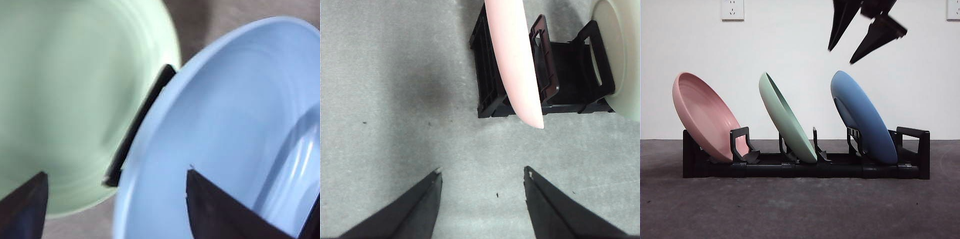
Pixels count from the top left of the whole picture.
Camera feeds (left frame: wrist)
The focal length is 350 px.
Is the gripper going to be short of the blue plate at (232, 155) even after moving 40 millimeters in the direction it points? Write 1 for yes and 0 for no.
Answer: 1
right of the claw: the green plate at (47, 77)? Write 1 for yes and 0 for no.
Answer: 0
In which lateral direction, left or right, does the blue plate at (232, 155) sit relative to the gripper?
Answer: Right.
How far away from the viewer does the green plate at (47, 77) sit? No need to be exact.
Answer: 266 millimeters.
